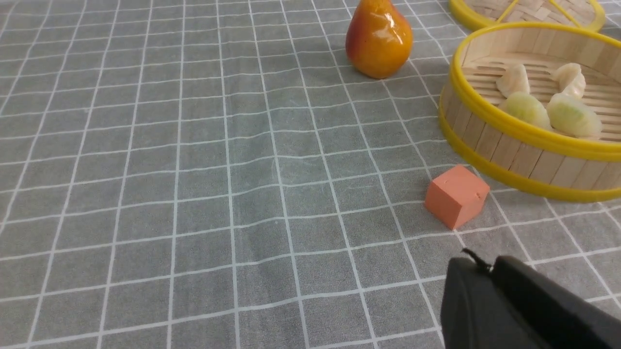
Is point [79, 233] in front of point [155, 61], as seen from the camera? yes
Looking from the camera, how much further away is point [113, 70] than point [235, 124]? 7.3 centimeters
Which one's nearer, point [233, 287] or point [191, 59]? point [233, 287]
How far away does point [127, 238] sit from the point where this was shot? 37.5 centimeters
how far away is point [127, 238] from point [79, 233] 4.2 centimeters
